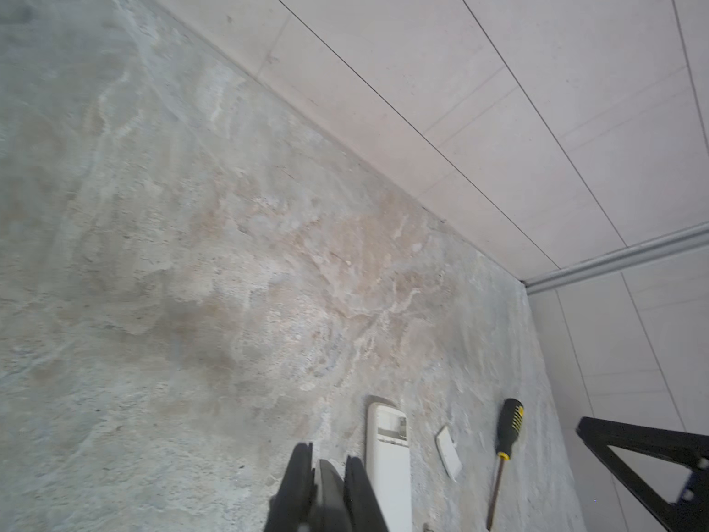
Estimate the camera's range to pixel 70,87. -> 22.0 centimetres
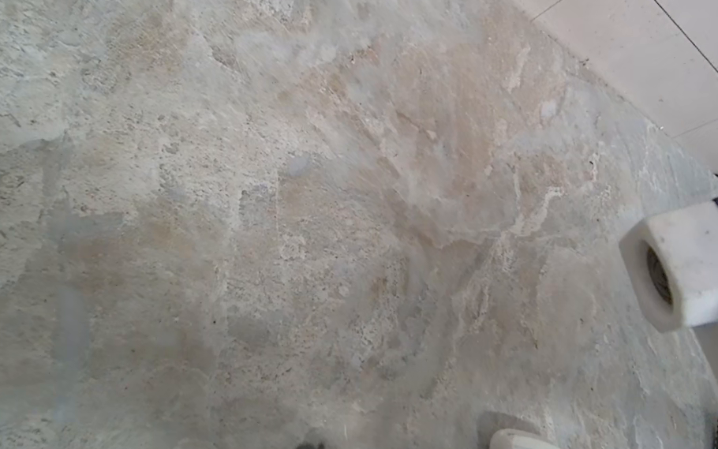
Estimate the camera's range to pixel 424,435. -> 25.1 centimetres
